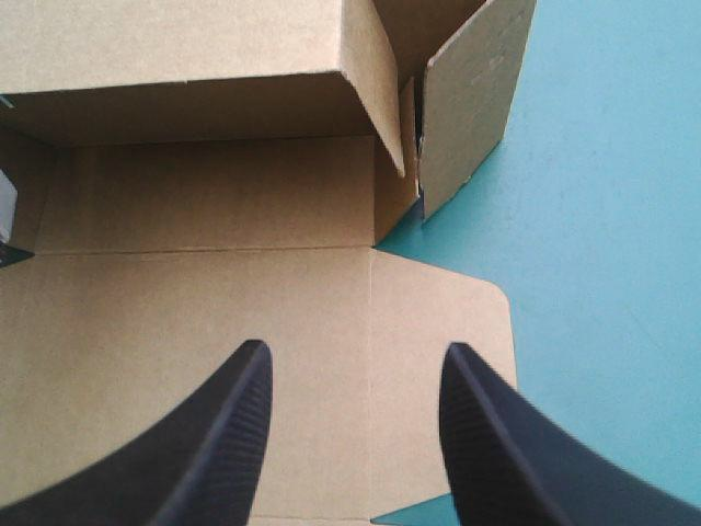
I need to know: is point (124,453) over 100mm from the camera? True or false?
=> false
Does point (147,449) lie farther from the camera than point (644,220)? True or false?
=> false
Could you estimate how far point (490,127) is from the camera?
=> 380mm
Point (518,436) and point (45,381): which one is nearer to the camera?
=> point (518,436)
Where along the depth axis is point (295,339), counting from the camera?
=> 391mm
